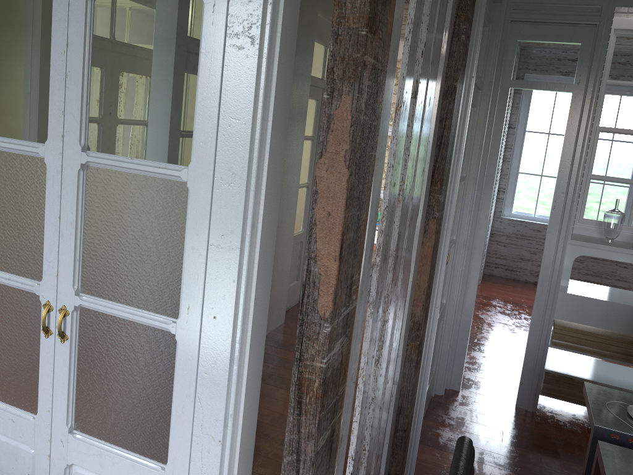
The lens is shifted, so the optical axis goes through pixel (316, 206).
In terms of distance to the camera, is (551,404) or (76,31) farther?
(551,404)

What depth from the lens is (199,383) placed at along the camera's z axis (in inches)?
59.0

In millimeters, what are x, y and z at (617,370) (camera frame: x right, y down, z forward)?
(2085, 1136, 3795)

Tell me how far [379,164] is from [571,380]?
9.84 ft

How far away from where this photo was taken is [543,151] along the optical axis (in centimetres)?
714

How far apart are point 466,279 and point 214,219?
2.73 meters

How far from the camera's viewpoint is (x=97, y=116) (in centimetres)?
156

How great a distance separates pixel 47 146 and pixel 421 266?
1459mm

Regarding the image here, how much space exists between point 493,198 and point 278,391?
4.07 meters

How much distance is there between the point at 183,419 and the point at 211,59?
39.0 inches

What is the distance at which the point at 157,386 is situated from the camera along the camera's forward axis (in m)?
1.59

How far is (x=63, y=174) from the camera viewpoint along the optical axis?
1.61 meters

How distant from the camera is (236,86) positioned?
1363mm

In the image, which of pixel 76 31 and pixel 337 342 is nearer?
pixel 337 342

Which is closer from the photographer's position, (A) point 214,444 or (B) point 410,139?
(A) point 214,444

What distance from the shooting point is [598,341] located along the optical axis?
3546mm

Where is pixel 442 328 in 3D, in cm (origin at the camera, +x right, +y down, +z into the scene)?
(86, 82, 371)

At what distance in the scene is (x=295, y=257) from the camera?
203 inches

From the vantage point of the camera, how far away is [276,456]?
291 centimetres

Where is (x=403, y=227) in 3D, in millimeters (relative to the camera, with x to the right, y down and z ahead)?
(290, 68, 1814)

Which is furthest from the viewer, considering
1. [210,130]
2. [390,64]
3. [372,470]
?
[372,470]

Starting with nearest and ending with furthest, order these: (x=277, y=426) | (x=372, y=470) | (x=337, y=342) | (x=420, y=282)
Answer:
(x=337, y=342), (x=372, y=470), (x=420, y=282), (x=277, y=426)

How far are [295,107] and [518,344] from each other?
2905 mm
